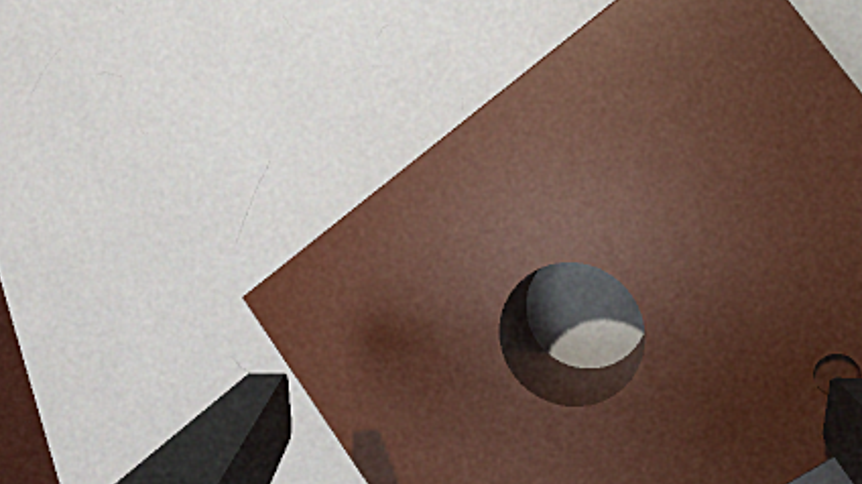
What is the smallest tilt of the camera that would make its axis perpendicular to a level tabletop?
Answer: Around 18 deg.
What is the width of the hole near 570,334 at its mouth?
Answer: Around 2.7 cm.
